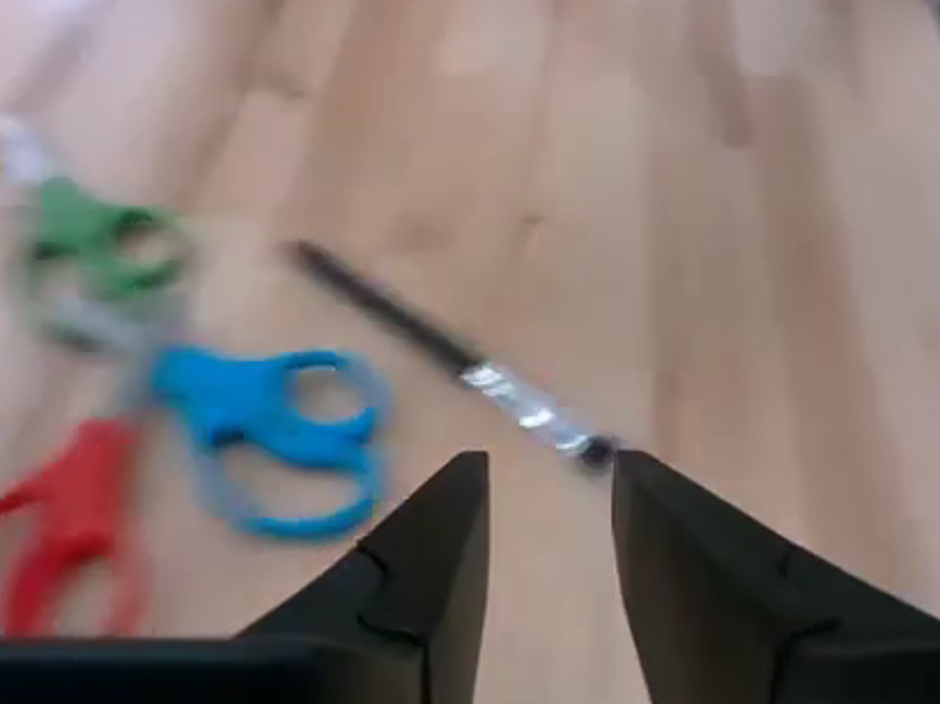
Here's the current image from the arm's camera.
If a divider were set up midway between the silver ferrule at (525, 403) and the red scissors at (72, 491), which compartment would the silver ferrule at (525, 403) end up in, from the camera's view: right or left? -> right
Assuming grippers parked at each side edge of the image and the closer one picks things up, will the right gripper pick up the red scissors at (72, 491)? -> no
